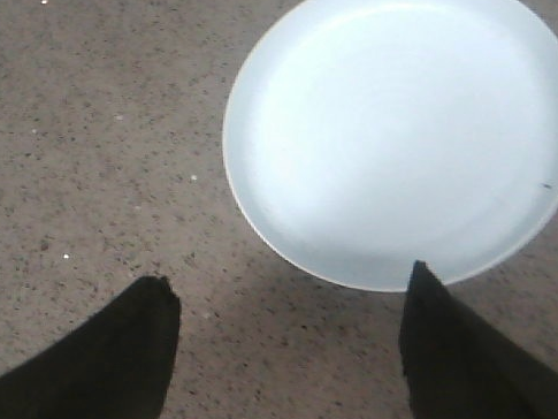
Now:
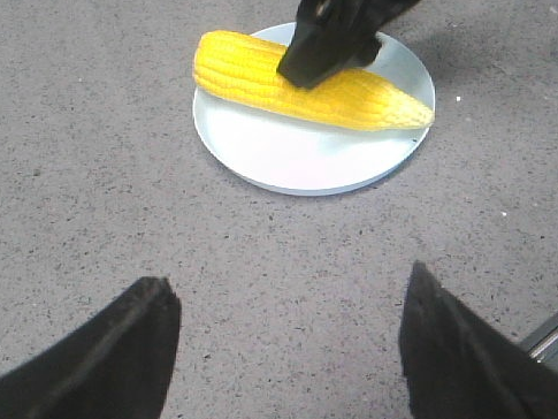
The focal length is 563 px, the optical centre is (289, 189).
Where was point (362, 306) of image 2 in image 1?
out of view
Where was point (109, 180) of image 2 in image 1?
[132, 256]
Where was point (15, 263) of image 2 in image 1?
hidden
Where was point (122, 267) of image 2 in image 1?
hidden
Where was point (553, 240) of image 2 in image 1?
out of view
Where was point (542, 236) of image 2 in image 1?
out of view
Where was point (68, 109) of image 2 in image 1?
[67, 142]
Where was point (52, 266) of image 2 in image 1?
hidden
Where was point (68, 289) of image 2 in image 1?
out of view
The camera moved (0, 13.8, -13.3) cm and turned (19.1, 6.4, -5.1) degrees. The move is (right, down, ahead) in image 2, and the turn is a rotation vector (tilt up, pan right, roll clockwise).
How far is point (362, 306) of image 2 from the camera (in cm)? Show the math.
Match in image 1: out of view, so can't triangulate
Depth by eye: about 34.0 cm
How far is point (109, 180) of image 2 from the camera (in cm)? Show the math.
Match in image 1: (132, 256)
Lens distortion: small
Without the rotation = (132, 256) rotated by (-19.1, -6.4, 5.1) degrees = (26, 449)
Disparity in y = 449 - 180 = 269 px
Pixels from centre = 449 - 189 = 260 px
Depth = (focal length * move down - pixels from centre * move ahead) / disparity = (563 * 13.8 - 260 * (-13.3)) / 269 = (7769.4 - (-3458)) / 269 = 11227.4 / 269 = 41.7 cm
